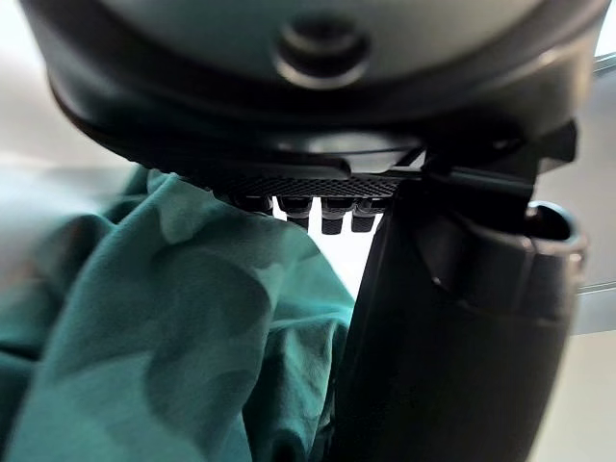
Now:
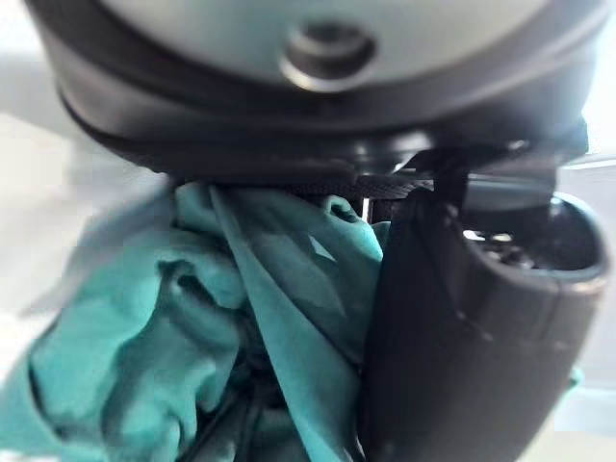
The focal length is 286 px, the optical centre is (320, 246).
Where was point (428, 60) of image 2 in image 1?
moved
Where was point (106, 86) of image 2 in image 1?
moved
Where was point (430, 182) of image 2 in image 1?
moved
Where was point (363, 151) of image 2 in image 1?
moved
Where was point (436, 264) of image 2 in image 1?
moved
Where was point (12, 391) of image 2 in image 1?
out of view
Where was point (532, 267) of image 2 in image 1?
moved
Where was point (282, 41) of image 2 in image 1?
moved
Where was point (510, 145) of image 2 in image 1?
moved
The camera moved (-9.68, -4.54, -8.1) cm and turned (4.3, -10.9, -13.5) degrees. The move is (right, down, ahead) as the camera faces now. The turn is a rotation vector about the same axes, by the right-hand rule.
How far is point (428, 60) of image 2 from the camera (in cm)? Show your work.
Same point in image 1: it moved, so can't triangulate
Estimated depth ≈ 4.3 cm
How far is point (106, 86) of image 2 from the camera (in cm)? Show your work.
Same point in image 1: it moved, so can't triangulate
Estimated depth ≈ 4.7 cm
